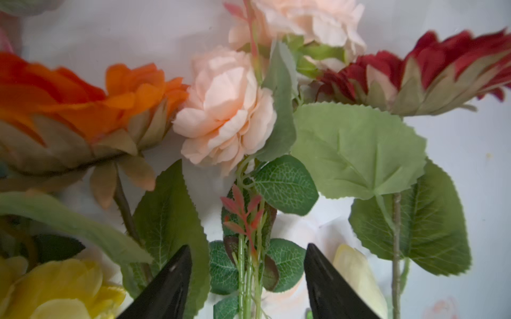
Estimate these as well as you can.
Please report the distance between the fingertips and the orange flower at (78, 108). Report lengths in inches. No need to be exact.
4in

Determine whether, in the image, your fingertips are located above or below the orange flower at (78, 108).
below

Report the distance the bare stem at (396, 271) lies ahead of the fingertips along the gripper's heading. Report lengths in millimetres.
15mm

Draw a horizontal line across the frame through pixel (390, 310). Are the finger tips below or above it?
above

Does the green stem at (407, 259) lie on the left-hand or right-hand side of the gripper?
right

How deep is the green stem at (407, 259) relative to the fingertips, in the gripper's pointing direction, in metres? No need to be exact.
0.02m

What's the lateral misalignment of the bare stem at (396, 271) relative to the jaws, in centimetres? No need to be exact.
10cm right

